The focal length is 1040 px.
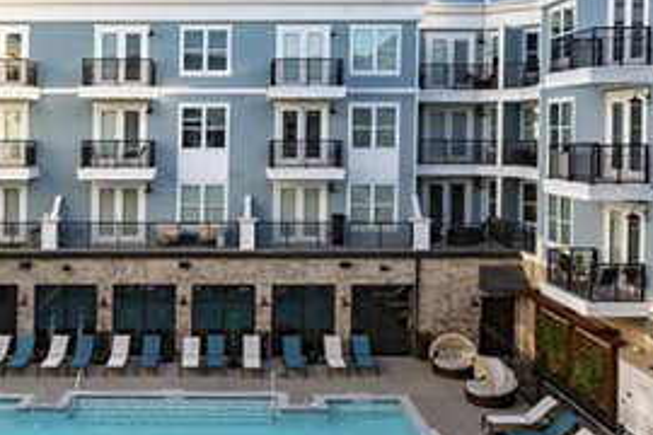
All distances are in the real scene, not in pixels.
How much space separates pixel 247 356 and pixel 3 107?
11190 millimetres

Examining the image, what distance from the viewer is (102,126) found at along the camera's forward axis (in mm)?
32541

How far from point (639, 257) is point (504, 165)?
12491mm

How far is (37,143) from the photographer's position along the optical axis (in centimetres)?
3214

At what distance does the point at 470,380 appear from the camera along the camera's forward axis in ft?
92.1

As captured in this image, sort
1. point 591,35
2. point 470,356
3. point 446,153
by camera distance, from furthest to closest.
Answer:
point 446,153, point 470,356, point 591,35

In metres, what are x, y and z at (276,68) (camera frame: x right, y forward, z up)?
(-1.56, 32.72, 4.56)

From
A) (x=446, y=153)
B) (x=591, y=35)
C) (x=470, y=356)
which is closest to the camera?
(x=591, y=35)

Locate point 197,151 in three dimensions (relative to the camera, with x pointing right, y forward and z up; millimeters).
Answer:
(-4052, 32673, 2062)

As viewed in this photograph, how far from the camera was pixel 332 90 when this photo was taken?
3201cm

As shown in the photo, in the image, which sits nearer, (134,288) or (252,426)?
(252,426)

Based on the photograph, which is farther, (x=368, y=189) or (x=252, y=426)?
(x=368, y=189)

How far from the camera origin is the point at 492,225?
3369 cm

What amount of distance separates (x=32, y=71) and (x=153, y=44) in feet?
12.5

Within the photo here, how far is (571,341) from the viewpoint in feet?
83.4

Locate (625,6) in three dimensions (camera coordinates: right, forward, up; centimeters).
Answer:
(633, 2321, 446)

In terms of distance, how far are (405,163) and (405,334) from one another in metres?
5.54

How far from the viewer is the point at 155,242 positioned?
31775 millimetres

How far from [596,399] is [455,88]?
48.3ft

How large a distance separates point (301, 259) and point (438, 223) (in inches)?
258

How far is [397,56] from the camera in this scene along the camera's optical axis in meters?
33.4

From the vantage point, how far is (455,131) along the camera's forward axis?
118 feet
